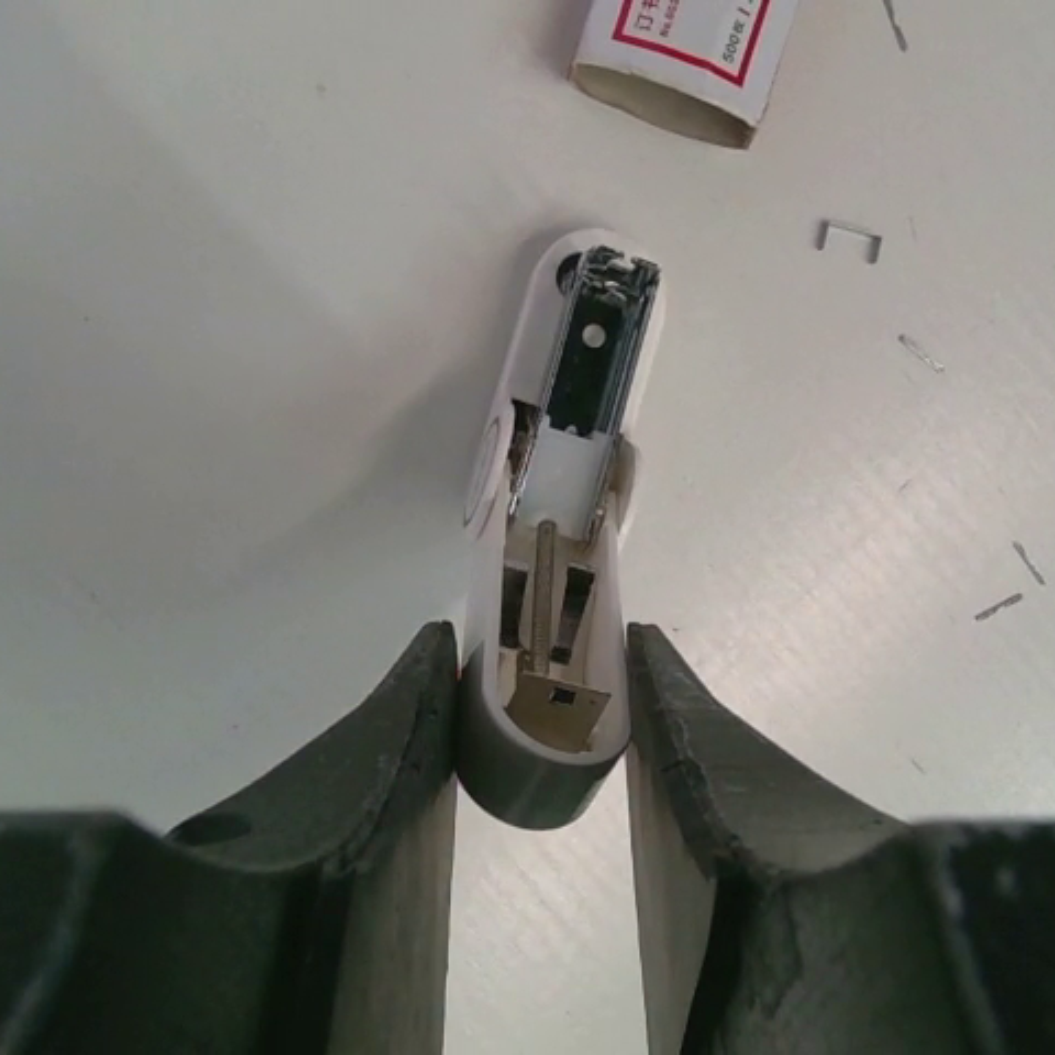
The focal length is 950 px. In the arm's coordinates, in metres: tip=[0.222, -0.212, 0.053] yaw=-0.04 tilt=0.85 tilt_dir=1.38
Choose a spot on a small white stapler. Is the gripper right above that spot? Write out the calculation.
Small white stapler: at (570, 475)
Spot straight below the gripper: (545, 645)
Offset right in the image ≈ 0.007 m
Offset up in the image ≈ 0.027 m
Image right, in the arm's axes = (cos(yaw), sin(yaw)) = (cos(-0.04), sin(-0.04)) = (0.999, -0.040)
Image up, in the arm's axes = (-sin(yaw), cos(yaw)) = (0.040, 0.999)
Move = offset right × image right + offset up × image up = 0.007 × (0.999, -0.040) + 0.027 × (0.040, 0.999) = (0.008, 0.027) m
Target = tip + move = (0.222, -0.212) + (0.008, 0.027) = (0.230, -0.185) m
Length of the move = √(0.008² + 0.027²) = 0.028 m
Lined up (within 0.02 m)? 0.028 ≥ 0.02, so no
